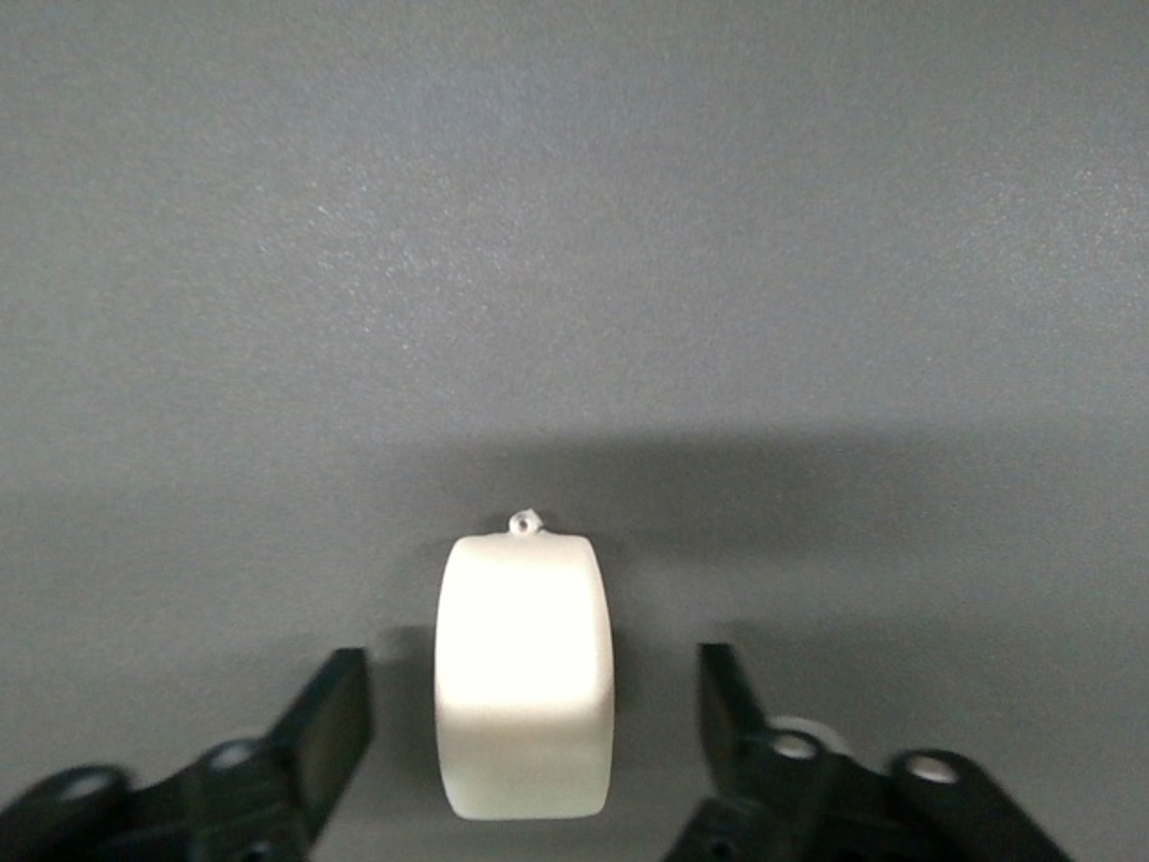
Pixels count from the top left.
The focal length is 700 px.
Hey, how wide's the bun at (525,672) in inches? Tell me briefly. Approximately 1.4 in.
Estimate the physical length of the bun at (525,672) from the picture. I need it in inches. Tell me briefly. 2.5 in.
